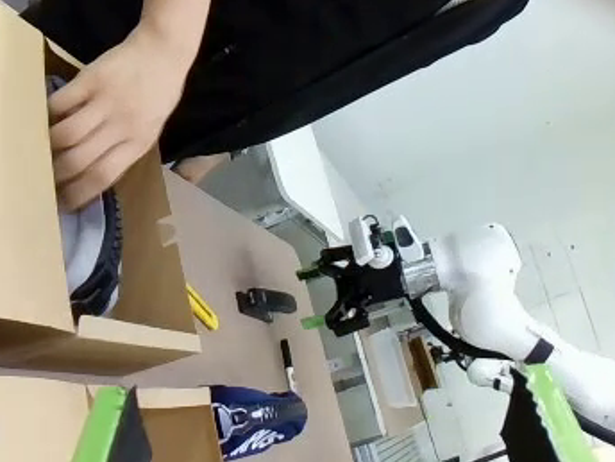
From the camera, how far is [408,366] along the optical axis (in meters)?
2.660

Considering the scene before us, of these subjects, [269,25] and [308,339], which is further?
[308,339]

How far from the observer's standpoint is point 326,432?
1103mm

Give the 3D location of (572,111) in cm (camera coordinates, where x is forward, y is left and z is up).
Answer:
(366.1, -160.5, 71.3)

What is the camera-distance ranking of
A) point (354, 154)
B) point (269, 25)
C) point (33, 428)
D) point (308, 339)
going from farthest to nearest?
1. point (354, 154)
2. point (308, 339)
3. point (269, 25)
4. point (33, 428)

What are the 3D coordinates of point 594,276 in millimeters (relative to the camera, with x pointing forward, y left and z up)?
(3422, -1619, -259)

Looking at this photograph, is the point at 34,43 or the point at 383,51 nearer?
the point at 34,43

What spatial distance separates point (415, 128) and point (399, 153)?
0.224 meters

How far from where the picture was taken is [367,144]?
365.6 centimetres

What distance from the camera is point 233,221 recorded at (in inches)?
40.37

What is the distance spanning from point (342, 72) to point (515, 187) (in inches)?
125.67

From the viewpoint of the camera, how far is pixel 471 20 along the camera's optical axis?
777mm

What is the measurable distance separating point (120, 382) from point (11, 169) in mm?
267

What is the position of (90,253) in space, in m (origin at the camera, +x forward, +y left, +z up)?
(0.454, 0.157, -0.016)

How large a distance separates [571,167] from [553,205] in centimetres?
26.9

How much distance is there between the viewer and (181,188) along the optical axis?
34.20 inches

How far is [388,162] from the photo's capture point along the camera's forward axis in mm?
3848

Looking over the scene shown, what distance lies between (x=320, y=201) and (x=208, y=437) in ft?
4.262

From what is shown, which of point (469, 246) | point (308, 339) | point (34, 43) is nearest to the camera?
point (34, 43)

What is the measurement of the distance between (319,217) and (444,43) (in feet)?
3.081

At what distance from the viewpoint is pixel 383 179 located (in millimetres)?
3996

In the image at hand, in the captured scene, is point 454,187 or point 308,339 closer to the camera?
point 308,339

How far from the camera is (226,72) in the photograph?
0.787 m
